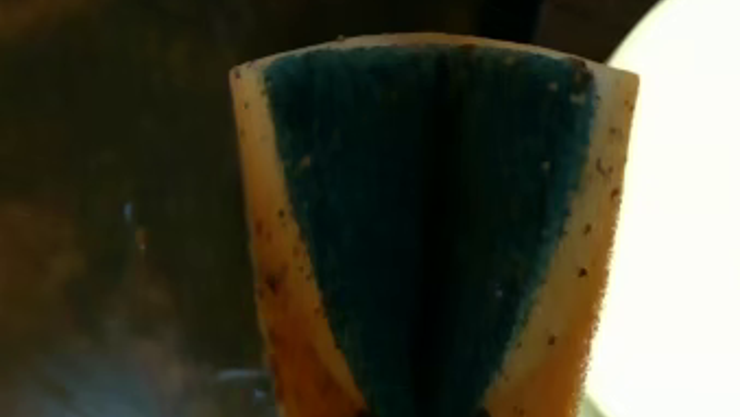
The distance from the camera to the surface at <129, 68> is 21.9cm.
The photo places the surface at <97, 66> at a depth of 21.8cm.
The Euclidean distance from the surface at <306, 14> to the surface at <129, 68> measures 5.6cm.
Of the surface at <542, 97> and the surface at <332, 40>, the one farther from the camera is the surface at <332, 40>.
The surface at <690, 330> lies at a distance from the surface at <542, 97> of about 19.0cm.
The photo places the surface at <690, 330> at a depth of 23.8cm.
